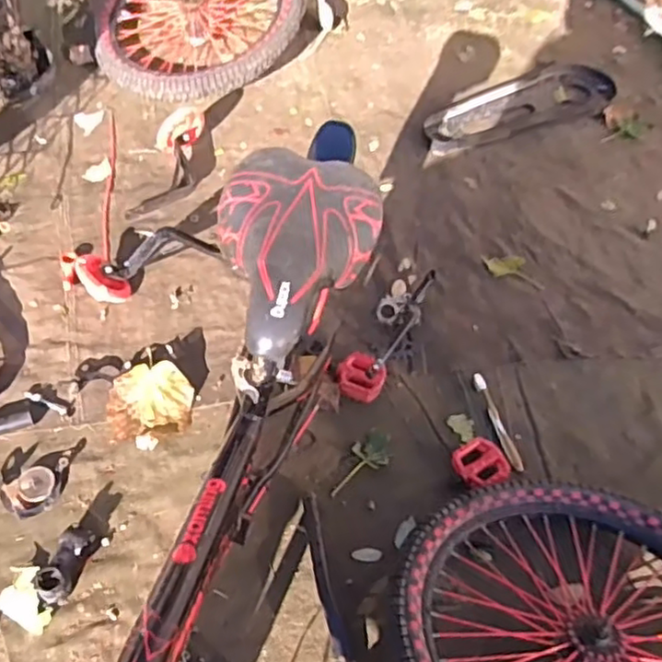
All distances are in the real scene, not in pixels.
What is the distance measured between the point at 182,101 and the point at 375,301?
681mm

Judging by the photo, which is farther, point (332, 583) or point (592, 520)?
point (592, 520)

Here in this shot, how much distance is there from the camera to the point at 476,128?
1602mm

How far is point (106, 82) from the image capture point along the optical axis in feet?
5.062

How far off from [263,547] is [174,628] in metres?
0.408

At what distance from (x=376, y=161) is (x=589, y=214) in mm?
439

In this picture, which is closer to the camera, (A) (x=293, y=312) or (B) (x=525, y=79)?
(A) (x=293, y=312)

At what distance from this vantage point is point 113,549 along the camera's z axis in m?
0.866

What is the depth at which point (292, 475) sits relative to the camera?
971mm

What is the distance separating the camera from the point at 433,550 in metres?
0.884

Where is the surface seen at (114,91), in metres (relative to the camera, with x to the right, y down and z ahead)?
(-0.503, -0.528, 1.523)

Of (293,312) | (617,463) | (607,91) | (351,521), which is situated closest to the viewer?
(293,312)

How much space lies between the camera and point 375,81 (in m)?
1.683

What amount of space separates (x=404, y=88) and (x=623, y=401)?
88.7cm

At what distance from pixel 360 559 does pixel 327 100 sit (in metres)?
1.091

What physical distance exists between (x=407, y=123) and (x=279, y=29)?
0.348 meters

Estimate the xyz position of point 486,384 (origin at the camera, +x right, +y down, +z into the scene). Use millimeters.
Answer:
(248, 102, 1160)

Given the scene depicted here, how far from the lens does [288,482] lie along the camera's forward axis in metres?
0.961

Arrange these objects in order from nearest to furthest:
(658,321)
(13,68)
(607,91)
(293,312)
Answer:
(293,312) → (658,321) → (13,68) → (607,91)

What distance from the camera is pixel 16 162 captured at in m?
1.344

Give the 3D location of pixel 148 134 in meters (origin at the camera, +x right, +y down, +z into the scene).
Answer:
(-0.409, -0.414, 1.458)

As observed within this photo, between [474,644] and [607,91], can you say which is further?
[607,91]

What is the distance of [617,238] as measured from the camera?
1.464m
